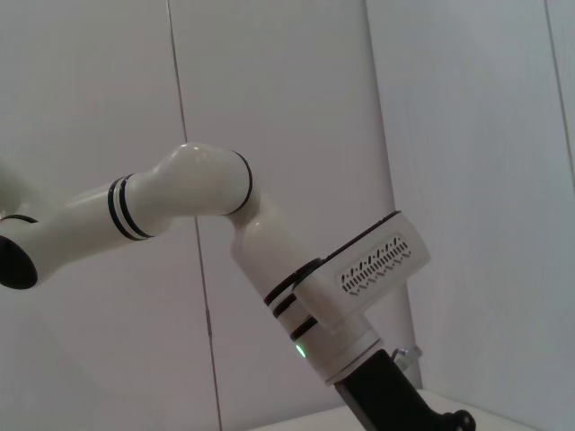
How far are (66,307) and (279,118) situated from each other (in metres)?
0.474

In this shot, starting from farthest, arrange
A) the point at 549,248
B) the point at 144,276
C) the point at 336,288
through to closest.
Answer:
the point at 144,276
the point at 549,248
the point at 336,288

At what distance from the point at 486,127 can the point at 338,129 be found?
0.303 meters

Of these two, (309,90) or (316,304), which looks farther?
(309,90)

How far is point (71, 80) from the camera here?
33.64 inches

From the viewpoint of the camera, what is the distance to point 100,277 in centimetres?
85.2

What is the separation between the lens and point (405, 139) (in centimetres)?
100.2

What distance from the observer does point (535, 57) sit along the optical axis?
0.708 metres

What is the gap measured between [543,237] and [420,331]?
36.1 centimetres

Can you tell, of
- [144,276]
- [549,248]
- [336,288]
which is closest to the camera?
[336,288]

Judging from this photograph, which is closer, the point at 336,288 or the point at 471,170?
the point at 336,288

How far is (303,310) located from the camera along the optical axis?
17.48 inches

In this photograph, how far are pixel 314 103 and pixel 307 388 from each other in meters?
0.518

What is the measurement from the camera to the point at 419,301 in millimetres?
1015

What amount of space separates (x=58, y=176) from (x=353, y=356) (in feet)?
1.961

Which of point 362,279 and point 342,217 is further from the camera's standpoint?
point 342,217

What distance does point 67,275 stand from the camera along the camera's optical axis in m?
0.834

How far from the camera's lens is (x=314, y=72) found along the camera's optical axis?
1015 millimetres

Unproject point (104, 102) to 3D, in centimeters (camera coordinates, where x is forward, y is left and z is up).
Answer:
(87.2, 30.1, 18.1)

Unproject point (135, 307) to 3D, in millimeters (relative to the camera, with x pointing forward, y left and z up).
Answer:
(868, 252, -144)

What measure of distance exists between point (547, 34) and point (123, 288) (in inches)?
27.61

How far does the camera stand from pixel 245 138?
0.958 m

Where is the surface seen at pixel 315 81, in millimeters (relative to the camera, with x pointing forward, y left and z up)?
(1016, -41, 253)
